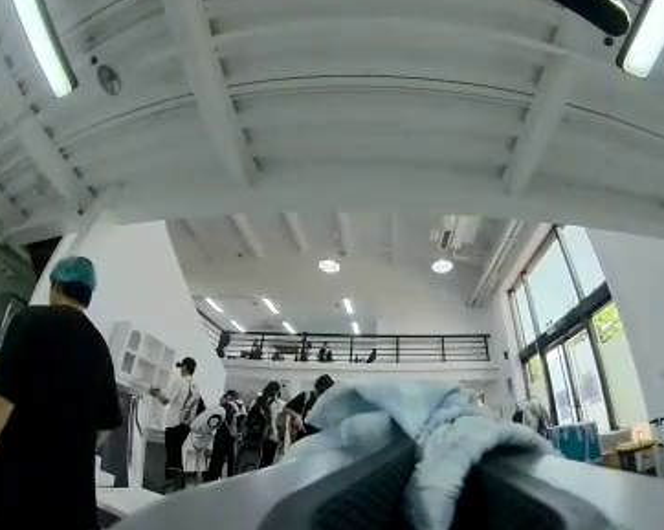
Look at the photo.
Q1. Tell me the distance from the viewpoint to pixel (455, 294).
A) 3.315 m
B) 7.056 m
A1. B

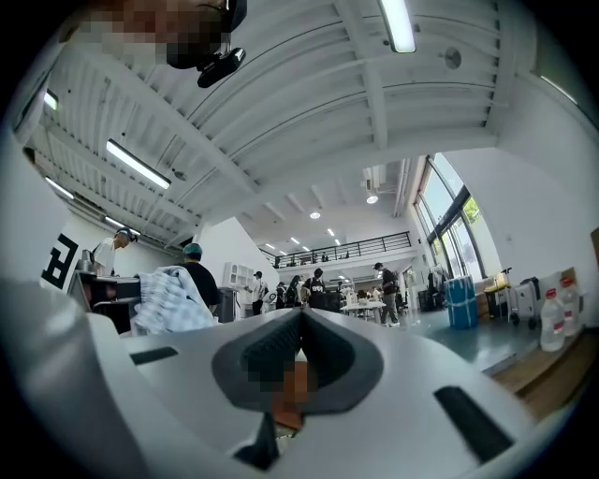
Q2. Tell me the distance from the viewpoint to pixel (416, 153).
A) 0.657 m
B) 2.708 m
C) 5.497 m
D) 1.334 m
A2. D

